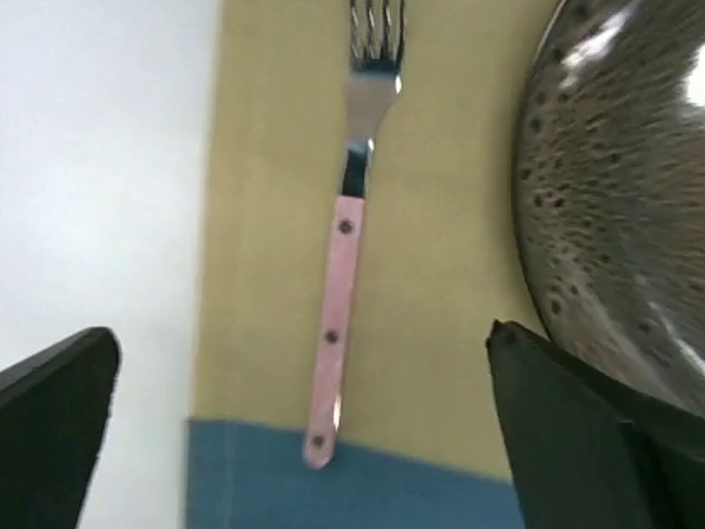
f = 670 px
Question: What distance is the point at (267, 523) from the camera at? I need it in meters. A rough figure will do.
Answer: 0.30 m

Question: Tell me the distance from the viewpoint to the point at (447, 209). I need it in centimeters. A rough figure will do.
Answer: 27 cm

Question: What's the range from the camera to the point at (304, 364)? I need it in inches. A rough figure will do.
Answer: 11 in

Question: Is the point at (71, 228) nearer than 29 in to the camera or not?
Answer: yep

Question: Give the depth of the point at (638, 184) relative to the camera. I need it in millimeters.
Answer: 242 mm

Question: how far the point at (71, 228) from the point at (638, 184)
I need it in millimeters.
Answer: 252 mm

